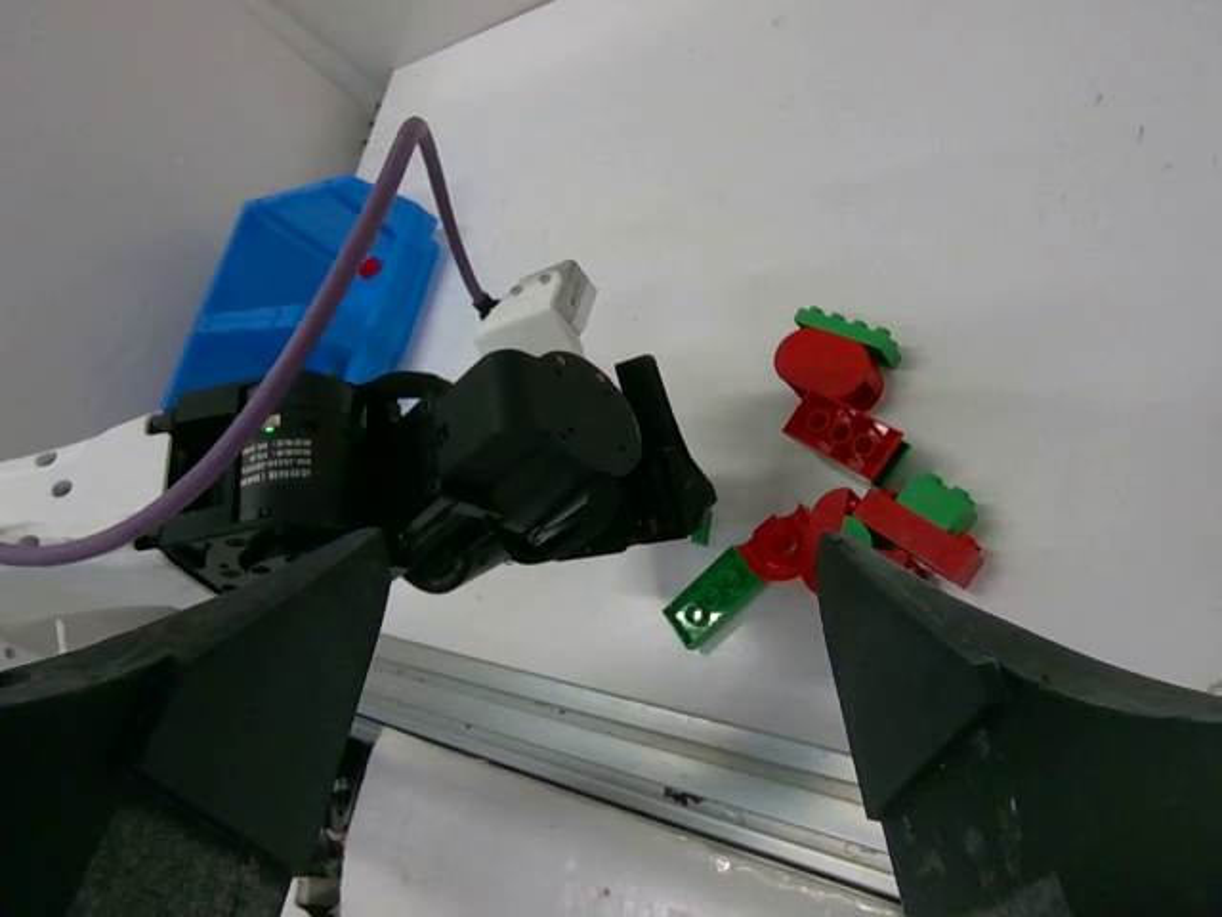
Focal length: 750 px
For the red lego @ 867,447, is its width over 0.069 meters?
no

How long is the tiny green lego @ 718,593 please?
0.06 meters

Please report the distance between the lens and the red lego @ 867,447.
0.42 meters

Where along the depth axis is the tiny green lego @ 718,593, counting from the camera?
0.46 meters

